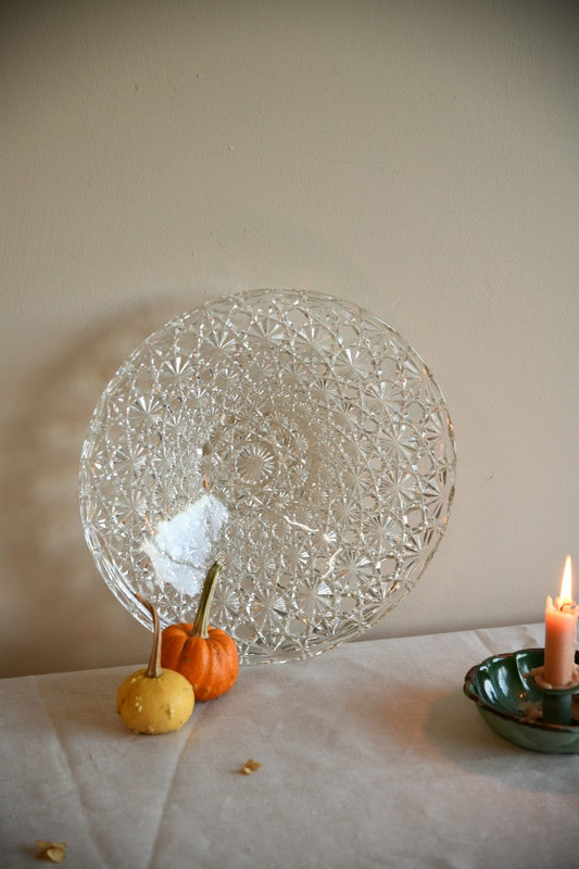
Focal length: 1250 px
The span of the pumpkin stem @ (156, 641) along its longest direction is 0.07 metres.
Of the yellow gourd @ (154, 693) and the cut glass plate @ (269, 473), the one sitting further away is the cut glass plate.
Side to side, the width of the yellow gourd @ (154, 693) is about 0.06 metres.
